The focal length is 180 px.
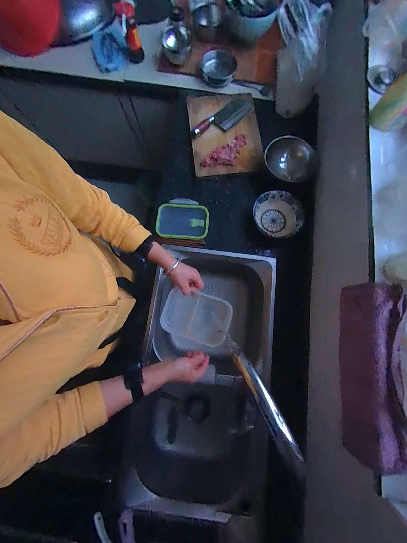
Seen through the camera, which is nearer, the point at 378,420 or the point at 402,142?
the point at 378,420

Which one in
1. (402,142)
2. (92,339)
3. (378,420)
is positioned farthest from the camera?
(402,142)

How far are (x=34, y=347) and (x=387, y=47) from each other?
97.2 centimetres

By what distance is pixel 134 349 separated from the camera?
0.69m

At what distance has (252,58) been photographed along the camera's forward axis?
77.3 cm

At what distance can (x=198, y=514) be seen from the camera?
1.552 feet

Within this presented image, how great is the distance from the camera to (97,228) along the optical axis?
39.9 cm

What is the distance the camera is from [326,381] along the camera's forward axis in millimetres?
628

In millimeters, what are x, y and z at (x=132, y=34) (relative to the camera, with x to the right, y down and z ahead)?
(-278, -932, 715)

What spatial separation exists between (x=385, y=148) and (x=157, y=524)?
1.06 m

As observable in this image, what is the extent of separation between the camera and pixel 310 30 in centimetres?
54.1

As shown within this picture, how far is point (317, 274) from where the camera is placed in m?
0.67

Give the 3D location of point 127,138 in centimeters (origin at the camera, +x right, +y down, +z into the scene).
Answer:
(-41.9, -73.4, 100.4)

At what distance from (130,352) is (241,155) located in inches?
32.93

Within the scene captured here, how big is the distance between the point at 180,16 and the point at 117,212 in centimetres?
88.8

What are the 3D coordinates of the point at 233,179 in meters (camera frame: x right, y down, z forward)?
(0.110, -0.338, 0.667)

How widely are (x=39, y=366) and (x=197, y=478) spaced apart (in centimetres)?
64.5

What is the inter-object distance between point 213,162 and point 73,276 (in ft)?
2.01

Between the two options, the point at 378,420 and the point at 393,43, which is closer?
the point at 378,420

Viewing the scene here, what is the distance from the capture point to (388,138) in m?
0.40

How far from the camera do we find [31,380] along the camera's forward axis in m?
0.20

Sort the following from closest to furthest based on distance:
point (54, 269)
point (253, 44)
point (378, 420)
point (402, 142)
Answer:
point (54, 269)
point (378, 420)
point (402, 142)
point (253, 44)

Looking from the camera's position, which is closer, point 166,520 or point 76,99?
point 166,520
